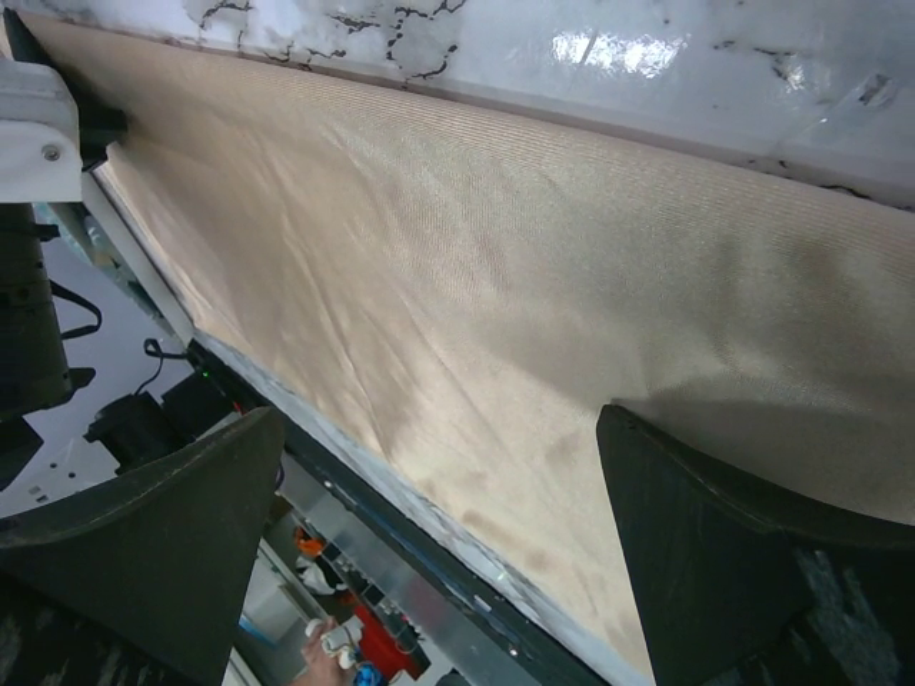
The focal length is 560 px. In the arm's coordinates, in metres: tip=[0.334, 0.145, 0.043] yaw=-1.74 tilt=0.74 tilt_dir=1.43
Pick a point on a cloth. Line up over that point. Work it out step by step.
Cloth: at (462, 277)
Spot straight below the gripper: (514, 349)
Offset right in the picture ≈ -0.020 m
Offset up in the picture ≈ 0.016 m
Picture right, in the arm's axes = (cos(yaw), sin(yaw)) = (cos(-1.74), sin(-1.74)) = (-0.168, -0.986)
Picture up, in the arm's axes = (-sin(yaw), cos(yaw)) = (0.986, -0.168)
Move = offset right · picture right + offset up · picture up = -0.020 · (-0.168, -0.986) + 0.016 · (0.986, -0.168) = (0.019, 0.017) m
Target = tip + move = (0.334, 0.145) + (0.019, 0.017) = (0.353, 0.162) m
Distance to move = √(0.019² + 0.017²) = 0.025 m
Lined up to begin with (within 0.02 m)? 0.025 ≥ 0.02, so no
